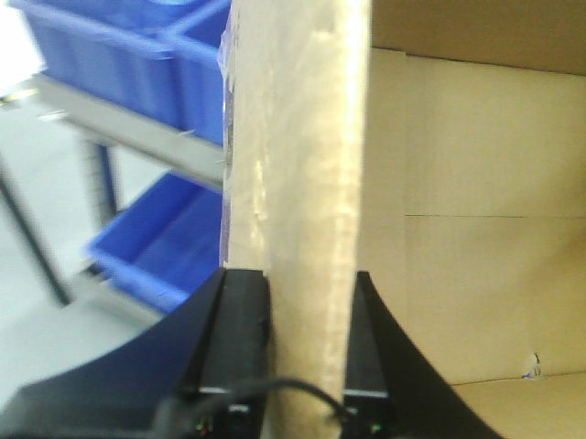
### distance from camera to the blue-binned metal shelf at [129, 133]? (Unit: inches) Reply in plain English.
Relative to the camera, the blue-binned metal shelf at [129, 133] sits at a depth of 31.2 inches.

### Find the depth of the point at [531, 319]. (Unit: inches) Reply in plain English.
The depth of the point at [531, 319] is 13.9 inches.

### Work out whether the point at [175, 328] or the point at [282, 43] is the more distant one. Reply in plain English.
When the point at [175, 328] and the point at [282, 43] are compared by camera distance, the farther is the point at [282, 43].

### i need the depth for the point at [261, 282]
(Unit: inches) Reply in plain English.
Judging by eye, the point at [261, 282] is 4.1 inches from the camera.

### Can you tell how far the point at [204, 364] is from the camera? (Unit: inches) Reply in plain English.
The range from the camera to the point at [204, 364] is 3.0 inches.

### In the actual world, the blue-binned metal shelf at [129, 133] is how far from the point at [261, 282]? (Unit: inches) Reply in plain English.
The direct distance between the blue-binned metal shelf at [129, 133] and the point at [261, 282] works out to 29.4 inches.

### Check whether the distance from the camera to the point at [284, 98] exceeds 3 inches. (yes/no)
Yes.

